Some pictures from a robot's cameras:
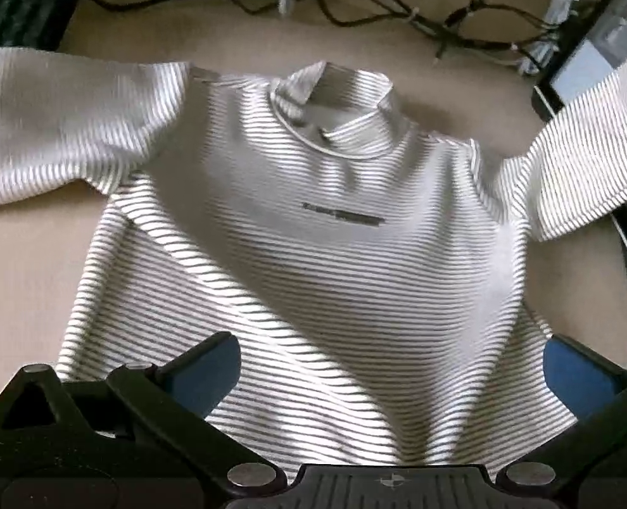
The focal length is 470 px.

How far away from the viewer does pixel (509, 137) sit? In camera coordinates, pixel (509, 137) has a depth of 471 millimeters.
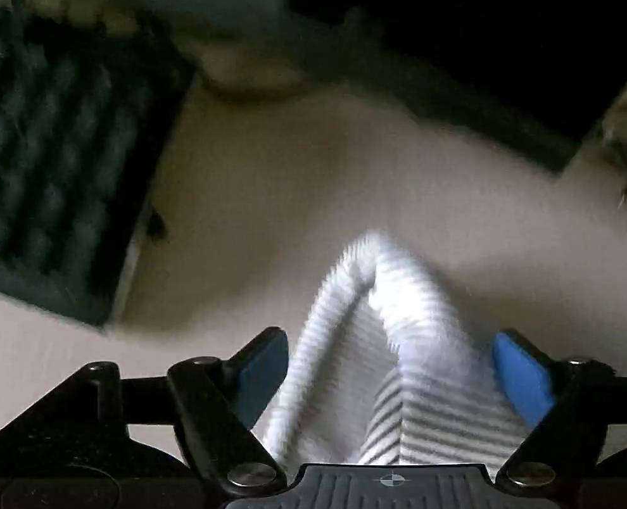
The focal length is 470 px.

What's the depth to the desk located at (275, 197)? The distance between the lens and the desk located at (275, 197) is 248 millimeters.
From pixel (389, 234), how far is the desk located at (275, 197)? The real-world distance between pixel (389, 234) and the desk located at (275, 197) is approximately 66 millimeters.
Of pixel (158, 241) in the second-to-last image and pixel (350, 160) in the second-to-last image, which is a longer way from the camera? Depth comparison of pixel (158, 241) in the second-to-last image and pixel (350, 160) in the second-to-last image: the farther is pixel (350, 160) in the second-to-last image.
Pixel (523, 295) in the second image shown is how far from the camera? The depth at pixel (523, 295) in the second image shown is 270 millimeters.
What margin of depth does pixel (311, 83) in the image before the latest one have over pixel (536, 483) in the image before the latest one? The distance from the camera to pixel (311, 83) in the image before the latest one exceeds that to pixel (536, 483) in the image before the latest one by 301 millimeters.
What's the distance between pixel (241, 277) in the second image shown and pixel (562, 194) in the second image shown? Between pixel (241, 277) in the second image shown and pixel (562, 194) in the second image shown, the distance is 277 millimeters.
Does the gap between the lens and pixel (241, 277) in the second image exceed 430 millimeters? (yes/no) no
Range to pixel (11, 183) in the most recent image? The distance between the lens and pixel (11, 183) in the most recent image is 159 millimeters.
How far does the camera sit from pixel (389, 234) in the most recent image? Pixel (389, 234) in the most recent image is at a depth of 261 millimeters.
